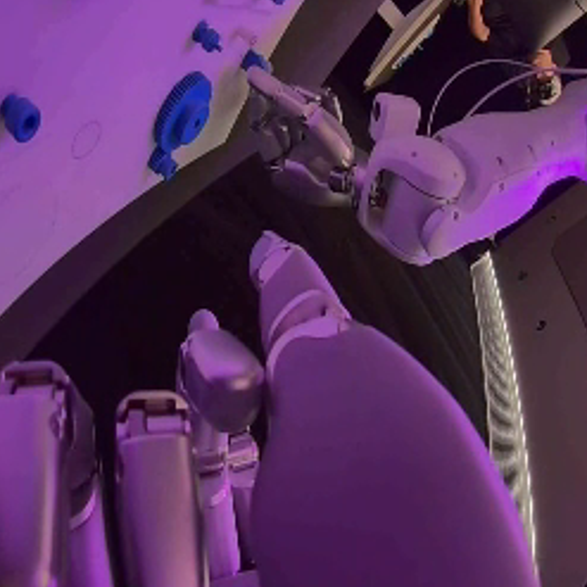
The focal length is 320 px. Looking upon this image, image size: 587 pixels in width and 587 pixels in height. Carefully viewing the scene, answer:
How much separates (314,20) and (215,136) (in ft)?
0.59

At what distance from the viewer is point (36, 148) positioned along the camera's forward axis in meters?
0.14

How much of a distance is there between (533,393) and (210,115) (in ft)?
6.16

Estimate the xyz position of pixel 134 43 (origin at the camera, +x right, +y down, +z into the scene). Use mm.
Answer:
(-90, -121, 158)

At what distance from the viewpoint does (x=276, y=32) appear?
314 mm

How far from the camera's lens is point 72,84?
0.439ft

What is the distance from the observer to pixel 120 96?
0.18 m

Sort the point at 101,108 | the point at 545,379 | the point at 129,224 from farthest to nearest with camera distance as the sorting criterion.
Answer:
the point at 545,379
the point at 129,224
the point at 101,108

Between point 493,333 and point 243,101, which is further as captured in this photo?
point 493,333

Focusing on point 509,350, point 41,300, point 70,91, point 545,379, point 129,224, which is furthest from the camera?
point 509,350

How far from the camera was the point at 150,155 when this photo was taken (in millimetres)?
264

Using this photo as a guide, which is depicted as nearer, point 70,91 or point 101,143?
point 70,91

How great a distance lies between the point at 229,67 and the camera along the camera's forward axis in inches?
11.24

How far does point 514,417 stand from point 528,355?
37.6cm

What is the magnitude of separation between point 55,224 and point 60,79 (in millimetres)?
94

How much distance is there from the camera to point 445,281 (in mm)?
2028

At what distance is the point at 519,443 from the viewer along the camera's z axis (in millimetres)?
1317

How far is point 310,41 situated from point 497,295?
7.697ft

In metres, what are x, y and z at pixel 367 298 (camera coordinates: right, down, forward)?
(0.286, 0.010, 1.230)

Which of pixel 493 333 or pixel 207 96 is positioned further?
pixel 493 333

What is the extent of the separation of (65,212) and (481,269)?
2978 millimetres

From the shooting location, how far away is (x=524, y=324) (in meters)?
1.80

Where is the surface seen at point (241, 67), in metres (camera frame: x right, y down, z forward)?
(-0.052, -0.189, 0.307)
